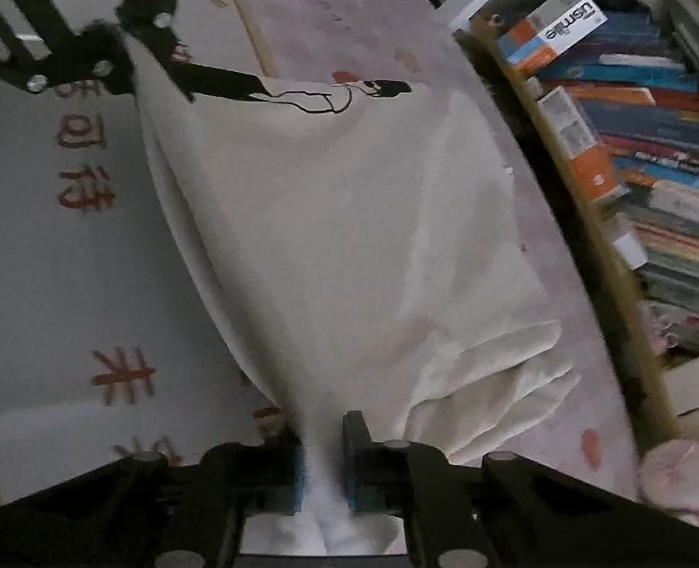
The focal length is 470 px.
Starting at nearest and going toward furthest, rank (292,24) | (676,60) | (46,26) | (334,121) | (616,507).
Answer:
(616,507), (46,26), (334,121), (292,24), (676,60)

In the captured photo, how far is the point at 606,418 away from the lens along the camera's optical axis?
1.286ft

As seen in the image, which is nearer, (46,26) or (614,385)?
(46,26)

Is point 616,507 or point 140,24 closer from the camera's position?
point 616,507

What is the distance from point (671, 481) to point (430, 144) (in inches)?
15.46

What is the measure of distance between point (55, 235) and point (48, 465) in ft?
0.292

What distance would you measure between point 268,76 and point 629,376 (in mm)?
483

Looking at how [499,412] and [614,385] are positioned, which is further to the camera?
[614,385]

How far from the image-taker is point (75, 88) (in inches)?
7.78

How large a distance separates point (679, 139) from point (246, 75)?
499 mm

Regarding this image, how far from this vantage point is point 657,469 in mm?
393

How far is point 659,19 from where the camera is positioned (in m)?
0.460

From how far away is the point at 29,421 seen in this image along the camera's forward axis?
0.435 ft

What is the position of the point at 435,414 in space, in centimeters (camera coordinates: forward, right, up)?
(20.9, 3.9, -5.8)

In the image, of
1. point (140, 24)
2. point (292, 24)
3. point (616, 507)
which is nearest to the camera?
point (616, 507)

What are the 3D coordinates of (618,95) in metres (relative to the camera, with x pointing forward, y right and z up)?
(0.512, 0.343, 0.241)

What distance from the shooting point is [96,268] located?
6.76 inches

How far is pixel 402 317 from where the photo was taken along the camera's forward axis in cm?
21.7

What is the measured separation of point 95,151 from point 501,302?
0.760ft

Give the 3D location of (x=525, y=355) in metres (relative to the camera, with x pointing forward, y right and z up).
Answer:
(0.267, 0.103, -0.041)

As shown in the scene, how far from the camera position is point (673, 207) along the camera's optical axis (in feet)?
1.601

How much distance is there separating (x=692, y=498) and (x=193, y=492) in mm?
482

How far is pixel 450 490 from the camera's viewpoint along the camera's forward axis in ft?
0.239
